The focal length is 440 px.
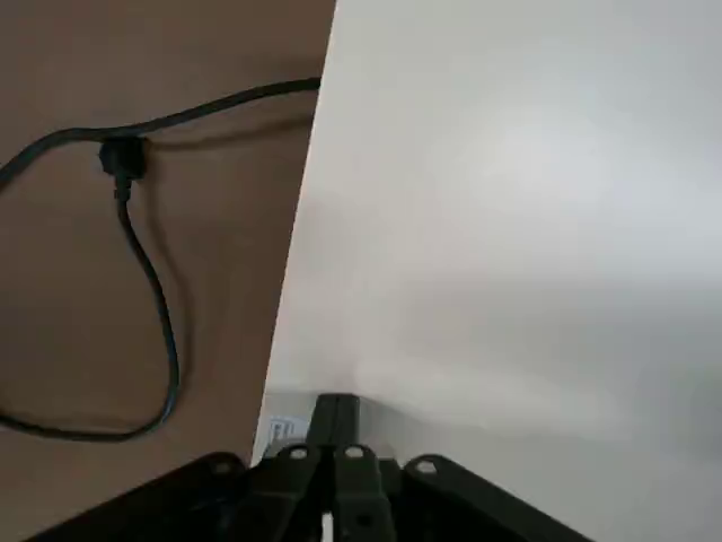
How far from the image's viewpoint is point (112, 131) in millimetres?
338

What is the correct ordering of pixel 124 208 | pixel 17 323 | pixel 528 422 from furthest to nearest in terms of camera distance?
pixel 17 323 → pixel 124 208 → pixel 528 422

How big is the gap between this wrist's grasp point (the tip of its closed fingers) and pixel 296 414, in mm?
16

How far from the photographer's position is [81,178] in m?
0.358

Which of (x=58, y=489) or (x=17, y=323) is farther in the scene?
(x=58, y=489)

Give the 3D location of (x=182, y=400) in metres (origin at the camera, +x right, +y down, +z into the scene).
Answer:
(-0.160, 0.109, 0.385)

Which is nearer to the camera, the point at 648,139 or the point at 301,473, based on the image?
the point at 301,473

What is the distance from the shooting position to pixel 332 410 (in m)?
0.137

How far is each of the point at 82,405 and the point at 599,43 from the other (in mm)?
456

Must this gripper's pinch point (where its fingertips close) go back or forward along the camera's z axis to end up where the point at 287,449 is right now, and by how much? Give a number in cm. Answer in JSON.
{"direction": "back", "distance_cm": 4.7}

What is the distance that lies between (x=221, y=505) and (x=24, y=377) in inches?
16.03

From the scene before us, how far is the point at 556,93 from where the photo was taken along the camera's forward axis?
13.9 centimetres

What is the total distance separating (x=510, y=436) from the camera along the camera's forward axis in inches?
6.31

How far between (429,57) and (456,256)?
6.5 centimetres

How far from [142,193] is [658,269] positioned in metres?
0.357

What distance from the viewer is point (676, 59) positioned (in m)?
0.137

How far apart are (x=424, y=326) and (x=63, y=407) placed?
15.40 inches

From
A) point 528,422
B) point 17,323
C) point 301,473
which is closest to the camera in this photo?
point 301,473

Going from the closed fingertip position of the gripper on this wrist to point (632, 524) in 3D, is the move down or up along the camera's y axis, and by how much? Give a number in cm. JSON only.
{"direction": "down", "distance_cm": 4.6}

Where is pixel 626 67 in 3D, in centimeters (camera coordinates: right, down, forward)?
(8.4, -6.7, 13.8)

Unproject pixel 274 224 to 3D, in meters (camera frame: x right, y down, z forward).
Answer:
(-0.072, -0.043, 0.355)

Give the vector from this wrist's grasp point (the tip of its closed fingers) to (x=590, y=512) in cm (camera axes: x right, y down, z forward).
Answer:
(9.6, 4.0, 1.1)

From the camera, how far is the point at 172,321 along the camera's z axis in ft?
1.225

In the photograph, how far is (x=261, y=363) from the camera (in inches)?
14.78

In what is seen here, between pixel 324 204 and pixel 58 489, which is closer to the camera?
pixel 324 204

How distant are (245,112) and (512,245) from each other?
0.883 feet

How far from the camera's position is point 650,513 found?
16.8 centimetres
